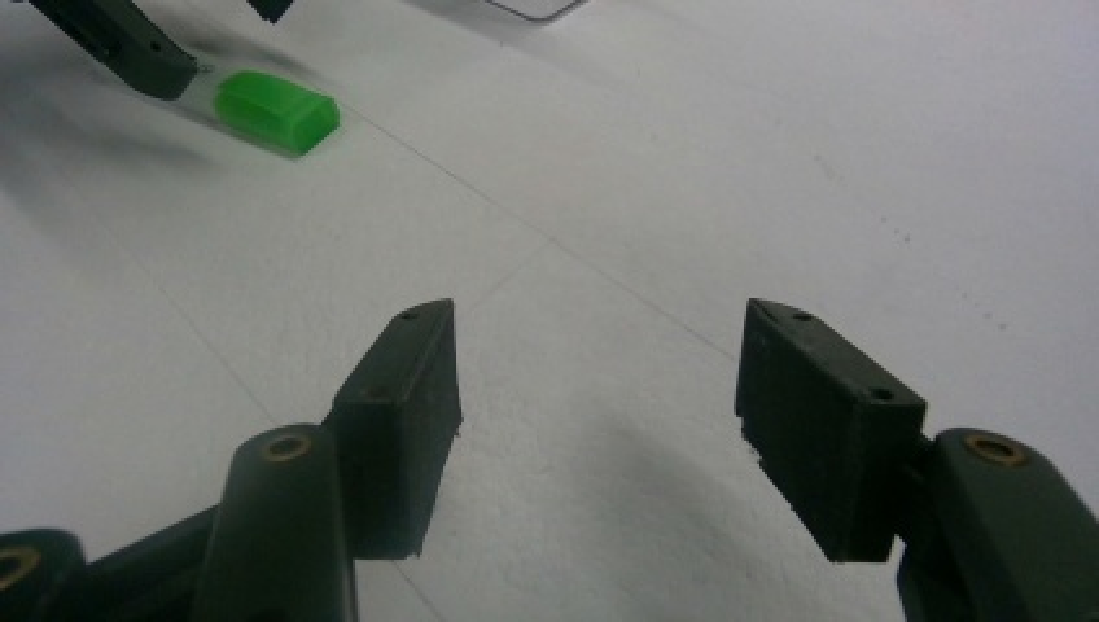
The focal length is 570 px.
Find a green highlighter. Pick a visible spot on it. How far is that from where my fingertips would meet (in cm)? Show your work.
Where the fingertips would meet: pixel (593, 343), depth ≈ 11.2 cm
Green highlighter: pixel (265, 107), depth ≈ 20.1 cm
Forward = object depth - fingertip depth = 20.1 - 11.2 = 8.9 cm
Right of the fingertips ≈ -11.0 cm
Down from the fingertips ≈ -7.9 cm
Total distance = sqrt(forward^2 + right^2 + down^2) = sqrt(8.9^2 + (-11.0)^2 + (-7.9)^2) = 16.2 cm
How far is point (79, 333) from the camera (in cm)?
16.5
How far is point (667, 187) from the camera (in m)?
0.190
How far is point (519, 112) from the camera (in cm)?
21.5
